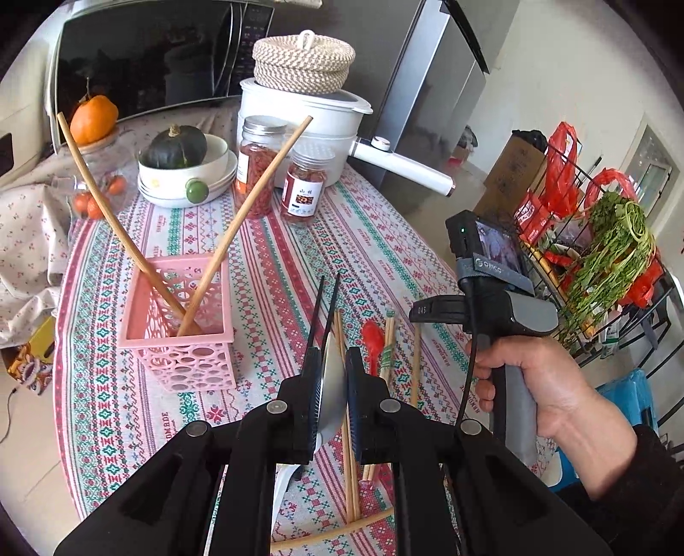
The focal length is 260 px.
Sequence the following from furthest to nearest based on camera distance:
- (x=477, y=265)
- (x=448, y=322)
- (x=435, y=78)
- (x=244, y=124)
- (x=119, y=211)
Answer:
(x=435, y=78) → (x=119, y=211) → (x=244, y=124) → (x=448, y=322) → (x=477, y=265)

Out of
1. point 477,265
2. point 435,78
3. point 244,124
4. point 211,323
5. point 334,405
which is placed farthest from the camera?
point 435,78

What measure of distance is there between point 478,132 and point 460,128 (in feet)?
6.05

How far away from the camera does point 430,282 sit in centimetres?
39.5

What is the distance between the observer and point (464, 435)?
6.1 centimetres

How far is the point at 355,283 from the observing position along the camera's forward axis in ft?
1.15

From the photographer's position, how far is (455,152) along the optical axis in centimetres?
222.8

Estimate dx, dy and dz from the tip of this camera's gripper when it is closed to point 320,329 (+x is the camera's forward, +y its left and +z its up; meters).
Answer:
(0.161, 0.015, -0.010)

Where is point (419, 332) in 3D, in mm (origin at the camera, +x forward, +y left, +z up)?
(321, -108, -56)

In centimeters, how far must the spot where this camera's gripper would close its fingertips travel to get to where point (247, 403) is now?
13.6

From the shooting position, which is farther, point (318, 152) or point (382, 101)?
point (382, 101)

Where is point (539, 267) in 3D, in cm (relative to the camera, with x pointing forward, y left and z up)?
(36.2, -36.6, 3.8)

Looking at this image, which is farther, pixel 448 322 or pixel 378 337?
pixel 378 337

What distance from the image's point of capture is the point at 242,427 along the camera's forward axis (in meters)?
0.07

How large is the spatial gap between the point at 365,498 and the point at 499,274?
0.22m

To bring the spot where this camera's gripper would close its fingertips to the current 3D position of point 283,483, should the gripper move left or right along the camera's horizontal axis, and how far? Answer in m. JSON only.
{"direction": "left", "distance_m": 0.042}

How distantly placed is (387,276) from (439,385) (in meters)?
0.17

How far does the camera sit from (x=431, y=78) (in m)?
0.44

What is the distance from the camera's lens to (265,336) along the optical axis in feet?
0.87

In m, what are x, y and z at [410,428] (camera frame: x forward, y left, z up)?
(0.067, -0.022, -0.041)

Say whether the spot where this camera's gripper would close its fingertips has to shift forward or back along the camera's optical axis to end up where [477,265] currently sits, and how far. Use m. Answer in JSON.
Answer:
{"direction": "forward", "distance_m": 0.049}

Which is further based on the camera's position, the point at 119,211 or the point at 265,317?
the point at 119,211

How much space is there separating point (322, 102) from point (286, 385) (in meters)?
0.38

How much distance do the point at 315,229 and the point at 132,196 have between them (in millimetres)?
336

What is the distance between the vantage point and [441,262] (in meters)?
0.44

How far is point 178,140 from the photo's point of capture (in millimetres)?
293

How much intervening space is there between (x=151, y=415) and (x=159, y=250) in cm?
21.4
